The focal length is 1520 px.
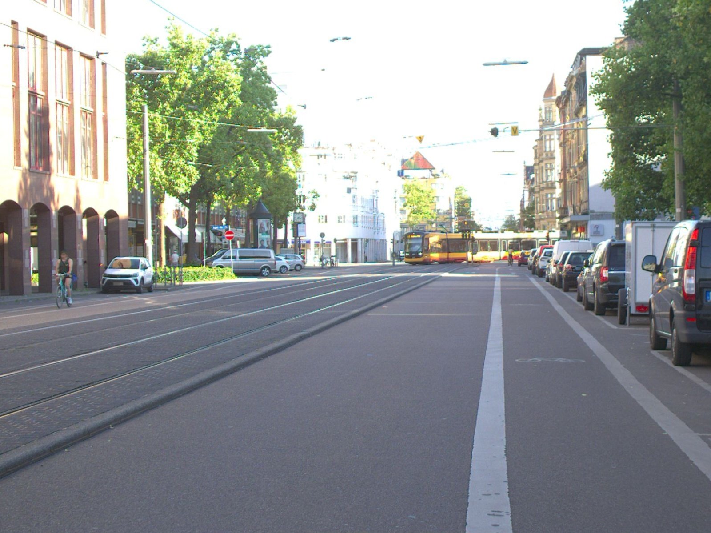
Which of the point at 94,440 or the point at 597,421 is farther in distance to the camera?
the point at 597,421

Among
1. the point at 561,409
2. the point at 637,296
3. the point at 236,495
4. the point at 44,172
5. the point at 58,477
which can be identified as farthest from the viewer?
the point at 44,172

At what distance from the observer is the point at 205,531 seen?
8.12 meters

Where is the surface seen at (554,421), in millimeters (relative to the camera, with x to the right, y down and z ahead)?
(1727, 1331, 13170)

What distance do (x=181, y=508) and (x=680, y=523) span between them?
2856mm

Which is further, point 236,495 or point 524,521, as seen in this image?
point 236,495

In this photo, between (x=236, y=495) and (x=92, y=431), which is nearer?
(x=236, y=495)

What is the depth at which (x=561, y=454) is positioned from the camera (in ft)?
36.5

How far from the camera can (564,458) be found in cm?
1084

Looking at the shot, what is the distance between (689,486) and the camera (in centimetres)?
971

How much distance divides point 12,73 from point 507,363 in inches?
1554

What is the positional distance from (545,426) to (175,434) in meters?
3.08

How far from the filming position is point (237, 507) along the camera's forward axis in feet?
29.2

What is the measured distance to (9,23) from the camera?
55047 millimetres

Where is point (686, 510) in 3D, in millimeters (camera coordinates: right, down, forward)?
(1903, 1393, 8741)

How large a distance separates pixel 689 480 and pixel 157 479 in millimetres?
3480

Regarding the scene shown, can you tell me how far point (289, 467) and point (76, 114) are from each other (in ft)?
182

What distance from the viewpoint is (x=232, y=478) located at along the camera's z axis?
10003 mm

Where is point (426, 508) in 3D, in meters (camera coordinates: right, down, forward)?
(0.41, 1.40, 8.84)

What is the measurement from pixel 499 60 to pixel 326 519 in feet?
158

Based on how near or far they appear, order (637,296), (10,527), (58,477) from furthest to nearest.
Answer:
(637,296), (58,477), (10,527)

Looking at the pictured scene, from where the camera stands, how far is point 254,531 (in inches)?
322

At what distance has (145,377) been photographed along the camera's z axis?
17.0m
